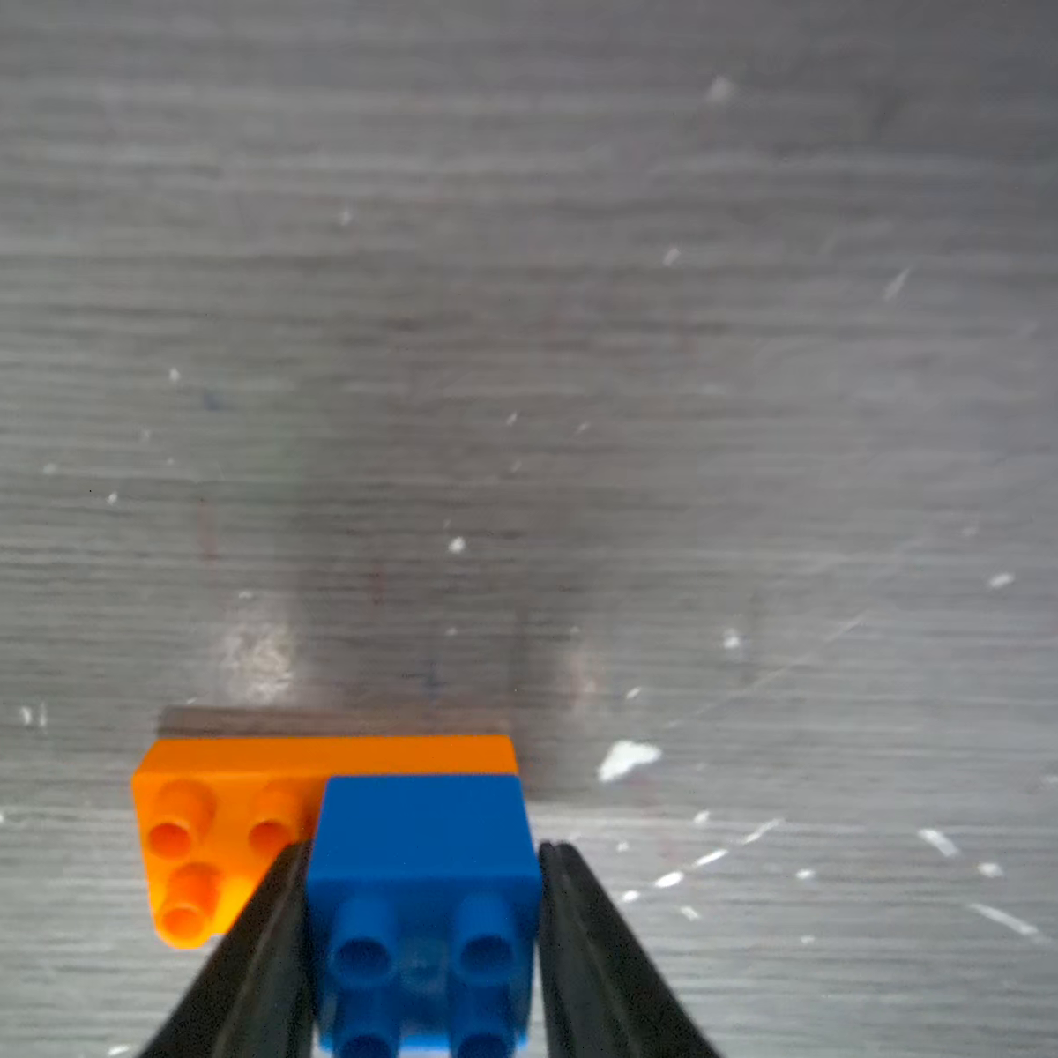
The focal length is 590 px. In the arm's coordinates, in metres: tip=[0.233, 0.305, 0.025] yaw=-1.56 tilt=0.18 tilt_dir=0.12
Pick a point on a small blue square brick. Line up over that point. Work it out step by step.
Small blue square brick: pixel (421, 868)
Spot straight below the gripper: (453, 870)
Offset right in the picture ≈ -0.005 m
Offset up in the picture ≈ 0.010 m
Picture right, in the arm's axes = (cos(yaw), sin(yaw)) = (cos(-1.56), sin(-1.56)) = (0.011, -1.000)
Picture up, in the arm's axes = (-sin(yaw), cos(yaw)) = (1.000, 0.011)
Move = offset right × picture right + offset up × picture up = -0.005 × (0.011, -1.000) + 0.010 × (1.000, 0.011) = (0.010, 0.005) m
New position = tip + move = (0.233, 0.305) + (0.010, 0.005) = (0.243, 0.310) m
Length of the move = √(0.010² + 0.005²) = 0.011 m
Already lined up (within 0.02 m)? 0.011 < 0.02, so yes
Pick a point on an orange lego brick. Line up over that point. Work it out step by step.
Orange lego brick: pixel (227, 795)
Spot straight below the gripper: (453, 870)
Offset right in the picture ≈ -0.038 m
Offset up in the picture ≈ 0.008 m
Picture right, in the arm's axes = (cos(yaw), sin(yaw)) = (cos(-1.56), sin(-1.56)) = (0.011, -1.000)
Picture up, in the arm's axes = (-sin(yaw), cos(yaw)) = (1.000, 0.011)
Move = offset right × picture right + offset up × picture up = -0.038 × (0.011, -1.000) + 0.008 × (1.000, 0.011) = (0.008, 0.038) m
New position = tip + move = (0.233, 0.305) + (0.008, 0.038) = (0.241, 0.343) m
Length of the move = √(0.008² + 0.038²) = 0.039 m
Already lined up (within 0.02 m)? 0.039 ≥ 0.02, so no
